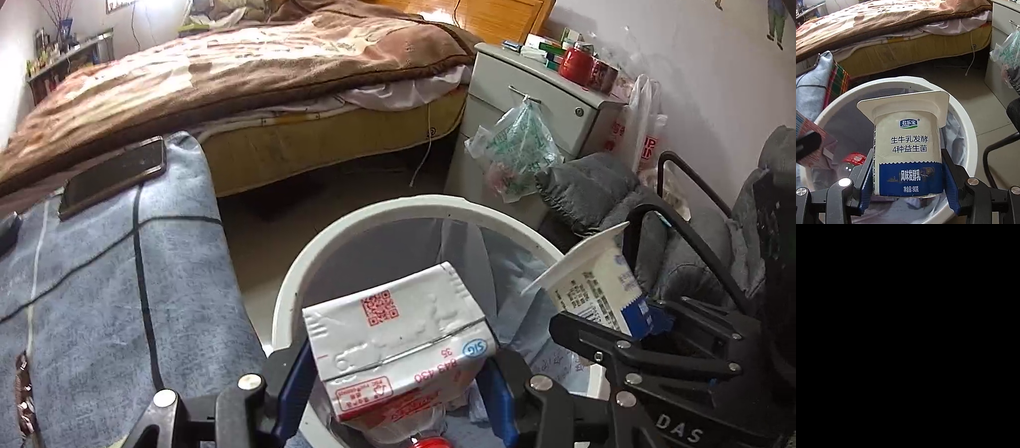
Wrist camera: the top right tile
Compare the depth of pixel 950,13 and the yogurt cup at 909,146. Which is farther? Reply in plain English.
Between pixel 950,13 and the yogurt cup at 909,146, the more distant from the lens is pixel 950,13.
Work out how far pixel 1019,23 is from the camera's viewpoint. (in centimeters) Reply in plain English.
From the lens, pixel 1019,23 is about 42.7 centimeters away.
If I drew a straight line from the yogurt cup at 909,146 to pixel 969,152, how long would it be (centimeters)? Reply in plain English.
Measured in 3D, the distance from the yogurt cup at 909,146 to pixel 969,152 is 9.7 centimeters.
Along the viewing direction, how far away is pixel 969,152 (centimeters)? Reply in plain English.
Pixel 969,152 sits 15.2 centimeters from the camera.
